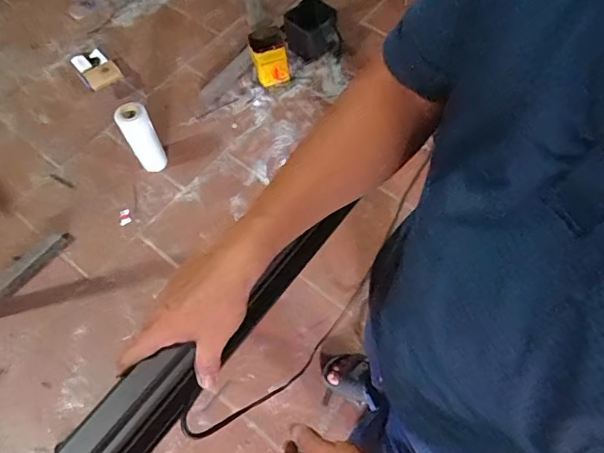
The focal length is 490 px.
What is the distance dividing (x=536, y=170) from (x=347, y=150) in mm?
192

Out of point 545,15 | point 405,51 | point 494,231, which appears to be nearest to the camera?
point 545,15

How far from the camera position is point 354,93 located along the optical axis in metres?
0.429

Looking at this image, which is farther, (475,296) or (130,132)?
(130,132)

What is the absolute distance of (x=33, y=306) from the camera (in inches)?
55.81

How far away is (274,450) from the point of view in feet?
4.055

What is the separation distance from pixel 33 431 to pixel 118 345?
11.52 inches

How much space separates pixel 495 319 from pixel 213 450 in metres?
1.110

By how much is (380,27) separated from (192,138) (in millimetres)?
861

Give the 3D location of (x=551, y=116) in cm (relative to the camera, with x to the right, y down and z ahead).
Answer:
(13.0, -5.7, 25.3)

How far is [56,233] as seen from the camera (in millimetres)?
1508

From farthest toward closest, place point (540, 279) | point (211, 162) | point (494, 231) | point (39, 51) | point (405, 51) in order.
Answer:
point (39, 51), point (211, 162), point (405, 51), point (494, 231), point (540, 279)

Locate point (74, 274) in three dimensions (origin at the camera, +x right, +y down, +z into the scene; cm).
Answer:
(-68.5, 14.4, 146.0)

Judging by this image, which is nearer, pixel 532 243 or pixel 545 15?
pixel 545 15

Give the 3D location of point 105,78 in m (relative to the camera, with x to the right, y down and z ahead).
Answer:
(-0.691, -0.519, 1.705)

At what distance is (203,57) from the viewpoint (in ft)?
6.132

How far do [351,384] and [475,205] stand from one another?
102.8 cm

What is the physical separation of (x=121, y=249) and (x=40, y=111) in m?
0.636

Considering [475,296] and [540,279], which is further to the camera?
[475,296]

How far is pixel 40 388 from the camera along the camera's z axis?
1336mm

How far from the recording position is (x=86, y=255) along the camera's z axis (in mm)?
1497

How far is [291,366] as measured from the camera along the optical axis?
1.349 meters

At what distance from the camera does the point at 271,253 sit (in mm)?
442
